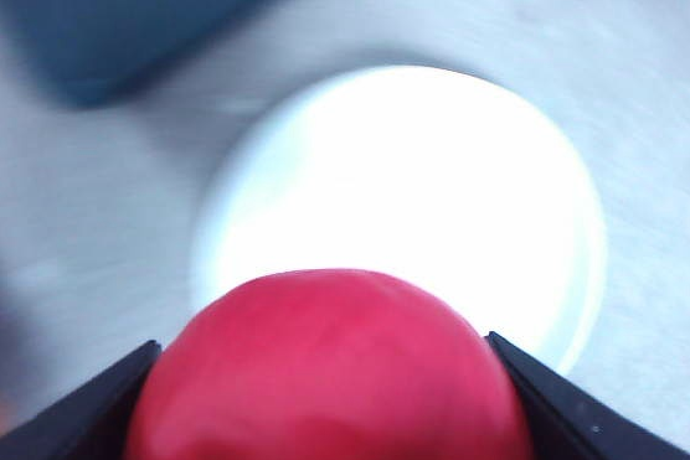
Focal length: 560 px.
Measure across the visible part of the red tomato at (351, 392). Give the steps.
True span ≈ 6.3 cm
Opposite edges: (142, 392), (514, 392)
Span in pixels = 514 − 142 = 372 px
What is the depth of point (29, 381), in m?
0.27
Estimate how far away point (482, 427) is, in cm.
8.5
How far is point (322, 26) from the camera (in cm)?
27.1
